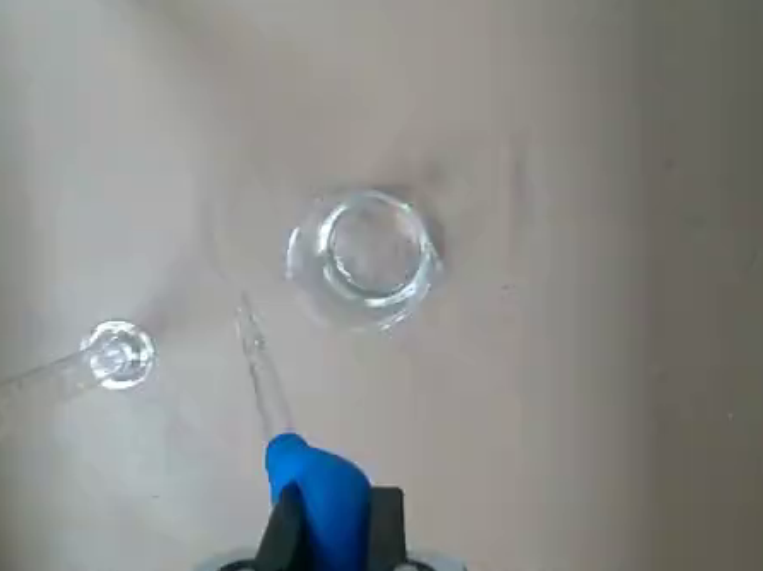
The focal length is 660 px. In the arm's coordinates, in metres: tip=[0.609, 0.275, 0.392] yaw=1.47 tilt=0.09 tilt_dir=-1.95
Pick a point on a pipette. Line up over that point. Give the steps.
Pipette: pixel (295, 445)
Where the gripper would land: (344, 518)
Gap right in the image ~ -0.012 m
Gap up in the image ~ 0.017 m
Image right, in the arm's axes = (cos(yaw), sin(yaw)) = (cos(1.47), sin(1.47)) = (0.101, 0.995)
Image up, in the arm's axes = (-sin(yaw), cos(yaw)) = (-0.995, 0.101)
Move = gap right * image right + gap up * image up = -0.012 * (0.101, 0.995) + 0.017 * (-0.995, 0.101) = (-0.018, -0.010) m
Goal = tip + move = (0.609, 0.275) + (-0.018, -0.010) = (0.591, 0.265) m
Distance to move = sqrt((-0.018)**2 + (-0.010)**2) = 0.021 m
Lined up before moving (within 0.02 m)? 0.021 >= 0.02, so no
